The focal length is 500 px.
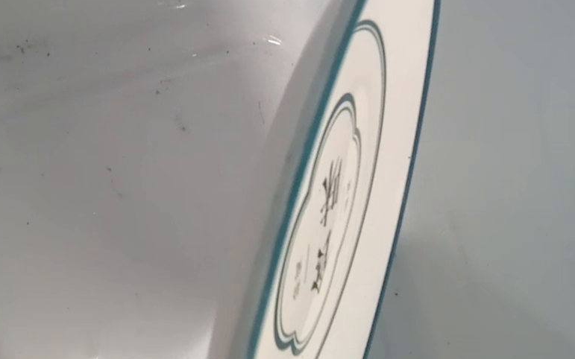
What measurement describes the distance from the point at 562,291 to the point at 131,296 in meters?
0.20

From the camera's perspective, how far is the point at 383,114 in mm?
153

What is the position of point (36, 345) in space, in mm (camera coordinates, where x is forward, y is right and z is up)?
(189, -101, -62)

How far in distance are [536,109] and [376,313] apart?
115 millimetres

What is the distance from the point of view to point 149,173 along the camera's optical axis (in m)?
0.22

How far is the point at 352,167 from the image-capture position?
0.476 feet

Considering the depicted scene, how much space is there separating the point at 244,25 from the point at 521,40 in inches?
4.90

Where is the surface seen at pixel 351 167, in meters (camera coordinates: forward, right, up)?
(0.142, 0.016, 0.003)

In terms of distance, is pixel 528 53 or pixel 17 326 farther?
pixel 528 53

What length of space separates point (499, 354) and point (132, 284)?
199 mm

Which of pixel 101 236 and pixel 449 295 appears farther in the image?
pixel 449 295

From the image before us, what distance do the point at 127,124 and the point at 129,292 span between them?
0.07m

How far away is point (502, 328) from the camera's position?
0.29 meters

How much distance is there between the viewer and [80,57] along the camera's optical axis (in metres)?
0.20

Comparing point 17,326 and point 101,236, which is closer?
point 17,326

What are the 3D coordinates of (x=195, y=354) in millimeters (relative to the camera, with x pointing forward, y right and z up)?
(230, -44, -75)

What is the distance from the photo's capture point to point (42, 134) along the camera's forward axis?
19.5 cm

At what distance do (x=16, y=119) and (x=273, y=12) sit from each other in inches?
5.64

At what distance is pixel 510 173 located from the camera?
25.9 centimetres

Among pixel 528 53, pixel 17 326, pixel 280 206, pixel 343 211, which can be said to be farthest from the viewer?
pixel 528 53

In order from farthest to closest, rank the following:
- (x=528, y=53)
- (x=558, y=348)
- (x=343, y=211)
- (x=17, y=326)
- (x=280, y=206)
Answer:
(x=558, y=348) → (x=528, y=53) → (x=17, y=326) → (x=343, y=211) → (x=280, y=206)

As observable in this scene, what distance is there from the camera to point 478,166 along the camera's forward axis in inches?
10.59

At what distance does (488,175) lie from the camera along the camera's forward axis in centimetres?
26.7
